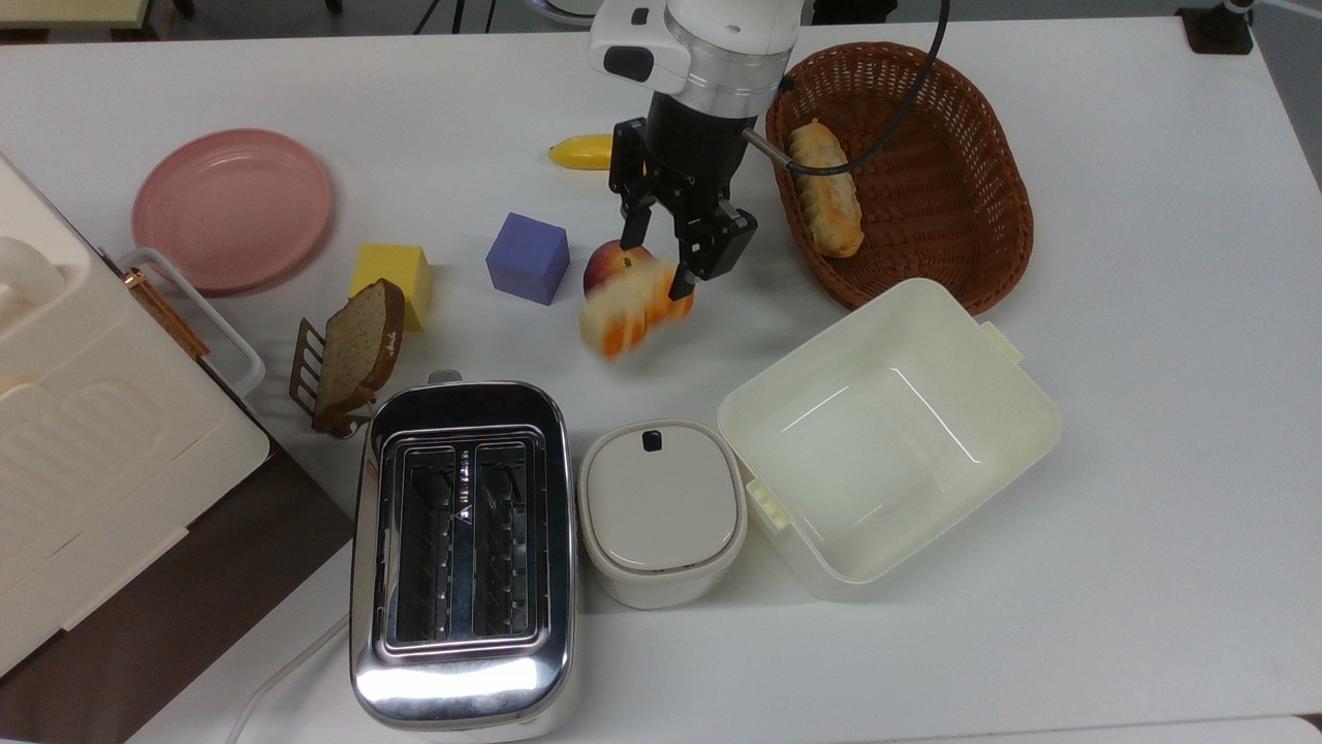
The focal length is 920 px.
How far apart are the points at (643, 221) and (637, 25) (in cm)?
19.4
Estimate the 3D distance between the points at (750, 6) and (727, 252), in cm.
18.5
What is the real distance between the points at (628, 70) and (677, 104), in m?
0.043
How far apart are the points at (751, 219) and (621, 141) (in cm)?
12.7
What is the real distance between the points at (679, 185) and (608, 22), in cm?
12.8
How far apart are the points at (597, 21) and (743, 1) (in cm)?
10.6
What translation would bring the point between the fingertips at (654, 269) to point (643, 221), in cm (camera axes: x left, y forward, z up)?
0.9, -0.3, 3.9
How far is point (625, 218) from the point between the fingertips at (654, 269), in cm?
4.8
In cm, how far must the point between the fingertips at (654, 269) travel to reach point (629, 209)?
5.5
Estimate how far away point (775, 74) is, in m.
0.598
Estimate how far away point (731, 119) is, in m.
0.641
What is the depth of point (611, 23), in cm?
59.8
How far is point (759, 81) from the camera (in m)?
0.592
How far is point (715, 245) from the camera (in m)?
0.676
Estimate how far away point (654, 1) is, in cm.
61.5
